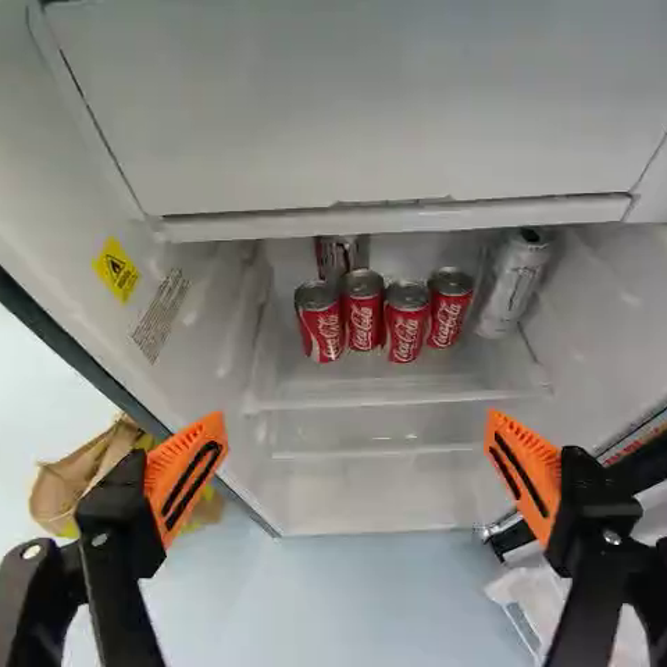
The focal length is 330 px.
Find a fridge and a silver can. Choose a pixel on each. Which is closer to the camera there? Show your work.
Fridge: at (400, 106), depth: about 17.4 cm
Silver can: at (510, 284), depth: about 39.3 cm
Depths: 17.4 < 39.3
Closer to the camera: fridge
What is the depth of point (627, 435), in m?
0.317
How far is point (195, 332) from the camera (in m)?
0.305
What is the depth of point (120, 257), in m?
0.206
